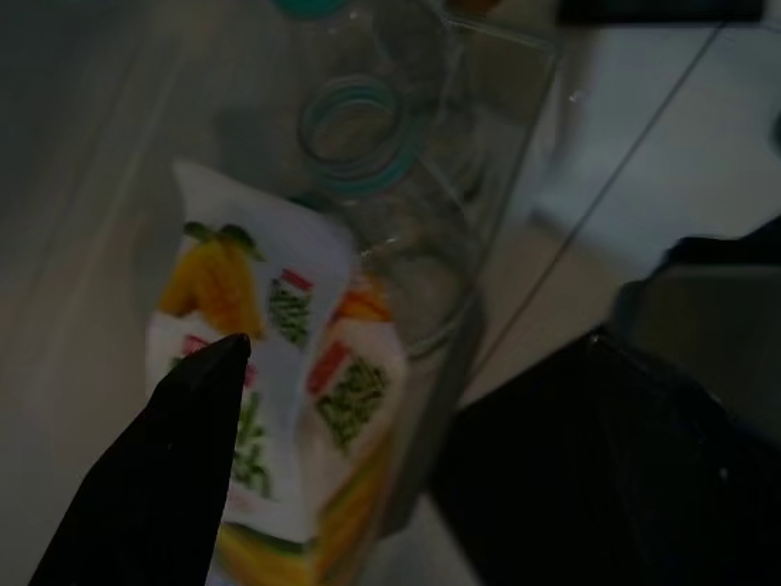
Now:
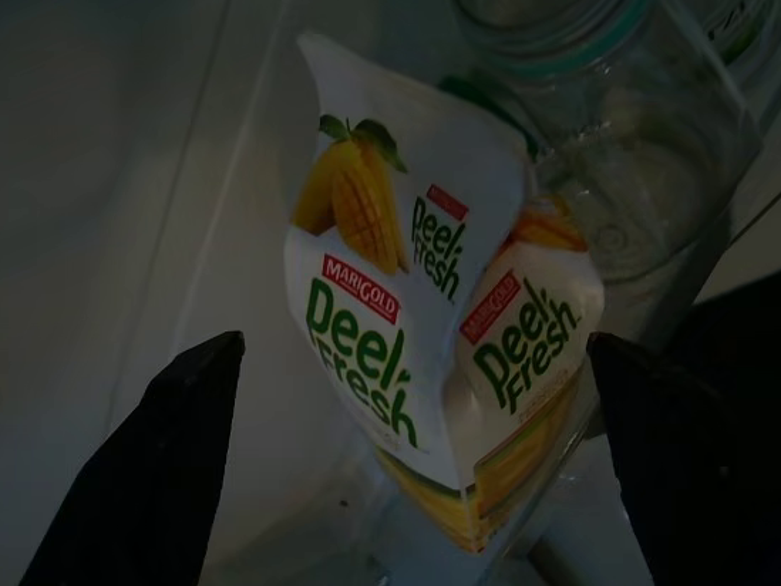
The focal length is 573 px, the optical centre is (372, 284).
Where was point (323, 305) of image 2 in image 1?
hidden
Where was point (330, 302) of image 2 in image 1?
hidden
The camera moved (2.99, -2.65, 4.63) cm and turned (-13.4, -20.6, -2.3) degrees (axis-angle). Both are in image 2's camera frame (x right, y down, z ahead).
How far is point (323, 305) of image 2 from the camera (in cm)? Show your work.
Same point in image 1: hidden, so can't triangulate
Estimated depth ≈ 15.6 cm
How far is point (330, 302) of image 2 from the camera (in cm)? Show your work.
Same point in image 1: hidden, so can't triangulate
Estimated depth ≈ 15.4 cm
